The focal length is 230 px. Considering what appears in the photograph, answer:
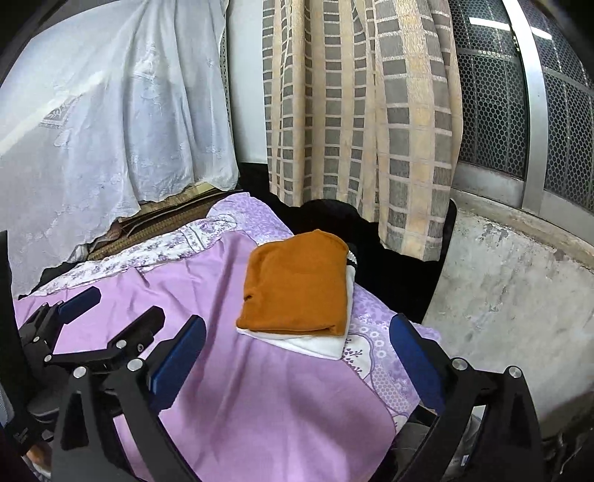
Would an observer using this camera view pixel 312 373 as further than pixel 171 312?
No

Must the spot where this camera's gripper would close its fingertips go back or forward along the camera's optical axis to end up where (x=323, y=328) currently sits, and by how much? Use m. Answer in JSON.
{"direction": "forward", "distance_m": 0.161}

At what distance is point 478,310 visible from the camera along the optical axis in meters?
0.459

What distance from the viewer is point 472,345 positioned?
49.8 cm

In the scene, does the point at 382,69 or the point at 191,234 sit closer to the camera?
the point at 382,69

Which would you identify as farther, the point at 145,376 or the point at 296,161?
the point at 296,161

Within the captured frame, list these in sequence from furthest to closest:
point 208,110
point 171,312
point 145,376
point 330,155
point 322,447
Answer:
point 208,110
point 330,155
point 171,312
point 322,447
point 145,376

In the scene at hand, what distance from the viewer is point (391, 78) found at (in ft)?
0.870

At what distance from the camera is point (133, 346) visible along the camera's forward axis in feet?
0.328

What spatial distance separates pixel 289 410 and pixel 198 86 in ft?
3.557

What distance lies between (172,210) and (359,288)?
2.525 feet

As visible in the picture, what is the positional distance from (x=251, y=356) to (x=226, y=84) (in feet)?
3.575

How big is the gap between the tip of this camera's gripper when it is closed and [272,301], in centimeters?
20.7

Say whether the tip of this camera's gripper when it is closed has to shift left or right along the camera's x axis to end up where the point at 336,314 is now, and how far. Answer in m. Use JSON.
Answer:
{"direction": "right", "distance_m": 0.050}

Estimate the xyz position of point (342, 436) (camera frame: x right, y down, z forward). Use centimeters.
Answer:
(5.5, 23.6, 21.8)

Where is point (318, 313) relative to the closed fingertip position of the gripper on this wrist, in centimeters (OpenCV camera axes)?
(2.5, 4.6, 17.1)

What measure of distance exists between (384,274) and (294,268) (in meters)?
0.396

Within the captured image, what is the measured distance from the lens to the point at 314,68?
474 mm

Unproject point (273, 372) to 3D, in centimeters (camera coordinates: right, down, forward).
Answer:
(-3.9, 18.1, 30.8)

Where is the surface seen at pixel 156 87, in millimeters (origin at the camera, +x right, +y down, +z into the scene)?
(-539, -623, 559)

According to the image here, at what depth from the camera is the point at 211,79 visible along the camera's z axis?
0.710 meters

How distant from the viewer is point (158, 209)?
2.519 feet

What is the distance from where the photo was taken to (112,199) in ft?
1.994

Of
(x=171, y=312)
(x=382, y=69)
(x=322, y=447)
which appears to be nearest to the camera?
(x=322, y=447)

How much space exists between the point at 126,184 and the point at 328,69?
758 mm

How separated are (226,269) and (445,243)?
544 mm

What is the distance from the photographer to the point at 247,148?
970mm
